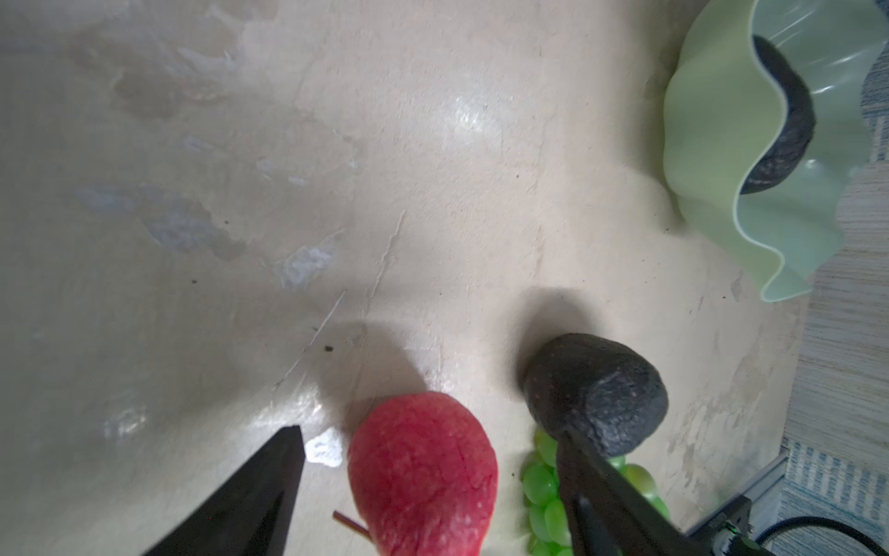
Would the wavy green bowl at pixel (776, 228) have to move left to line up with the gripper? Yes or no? Yes
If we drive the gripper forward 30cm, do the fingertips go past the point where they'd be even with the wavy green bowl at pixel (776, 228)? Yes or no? Yes
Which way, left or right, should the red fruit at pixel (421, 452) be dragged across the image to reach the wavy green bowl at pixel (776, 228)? right
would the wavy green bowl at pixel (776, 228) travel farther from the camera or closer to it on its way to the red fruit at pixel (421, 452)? closer
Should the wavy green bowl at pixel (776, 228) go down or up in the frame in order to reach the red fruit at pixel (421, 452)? down
